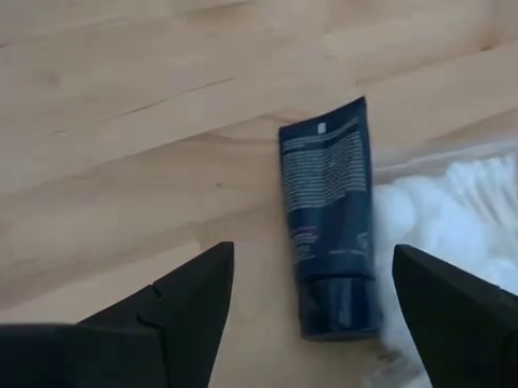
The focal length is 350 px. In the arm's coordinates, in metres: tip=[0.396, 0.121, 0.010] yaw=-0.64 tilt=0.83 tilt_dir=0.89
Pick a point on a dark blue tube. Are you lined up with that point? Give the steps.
Dark blue tube: pixel (325, 220)
Going straight down, the gripper lands at: (316, 260)
Offset right in the picture: about 0.004 m
Offset up in the picture: about 0.014 m
Picture right, in the arm's axes = (cos(yaw), sin(yaw)) = (cos(-0.64), sin(-0.64)) = (0.802, -0.597)
Picture up, in the arm's axes = (-sin(yaw), cos(yaw)) = (0.597, 0.802)
Move = offset right * picture right + offset up * picture up = 0.004 * (0.802, -0.597) + 0.014 * (0.597, 0.802) = (0.012, 0.009) m
New position = tip + move = (0.396, 0.121) + (0.012, 0.009) = (0.408, 0.130) m
Length of the move = sqrt(0.012^2 + 0.009^2) = 0.015 m
Lined up (within 0.02 m)? 0.015 < 0.02, so yes
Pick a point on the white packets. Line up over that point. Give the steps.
White packets: pixel (485, 225)
Going straight down, the gripper lands at: (316, 260)
Offset right in the picture: about 0.064 m
Offset up in the picture: about 0.014 m
Picture right, in the arm's axes = (cos(yaw), sin(yaw)) = (cos(-0.64), sin(-0.64)) = (0.802, -0.597)
Picture up, in the arm's axes = (-sin(yaw), cos(yaw)) = (0.597, 0.802)
Move = offset right * picture right + offset up * picture up = 0.064 * (0.802, -0.597) + 0.014 * (0.597, 0.802) = (0.060, -0.027) m
New position = tip + move = (0.396, 0.121) + (0.060, -0.027) = (0.456, 0.094) m
Length of the move = sqrt(0.060^2 + (-0.027)^2) = 0.066 m
Lined up before the move (within 0.02 m)? 0.066 >= 0.02, so no
